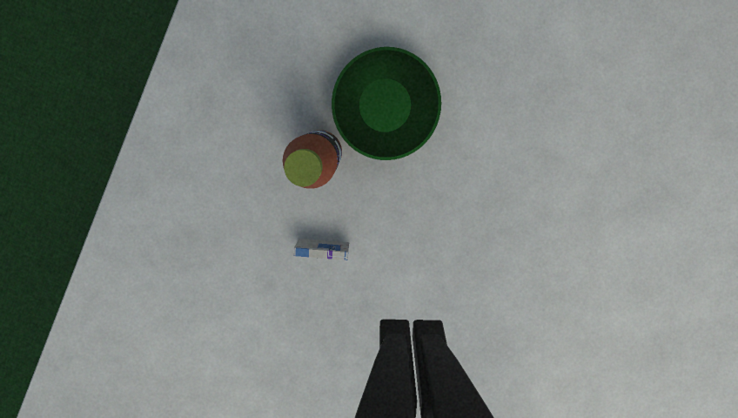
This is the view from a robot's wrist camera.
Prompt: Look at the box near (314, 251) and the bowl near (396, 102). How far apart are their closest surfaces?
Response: 109 mm

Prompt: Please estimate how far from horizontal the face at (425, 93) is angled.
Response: 47 deg

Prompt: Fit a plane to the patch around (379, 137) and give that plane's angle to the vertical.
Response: 47 deg

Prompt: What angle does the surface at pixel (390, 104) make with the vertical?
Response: 90 deg

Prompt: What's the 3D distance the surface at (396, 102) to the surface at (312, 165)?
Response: 169 mm

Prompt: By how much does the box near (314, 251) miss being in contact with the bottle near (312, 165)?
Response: 82 mm

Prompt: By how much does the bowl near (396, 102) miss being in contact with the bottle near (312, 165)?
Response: 8 mm

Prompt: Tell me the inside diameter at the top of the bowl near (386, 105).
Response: 110 mm

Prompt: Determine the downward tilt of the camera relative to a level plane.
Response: 77 deg

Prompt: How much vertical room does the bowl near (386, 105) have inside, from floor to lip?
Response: 28 mm

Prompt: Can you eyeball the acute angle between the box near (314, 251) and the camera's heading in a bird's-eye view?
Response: 82 deg

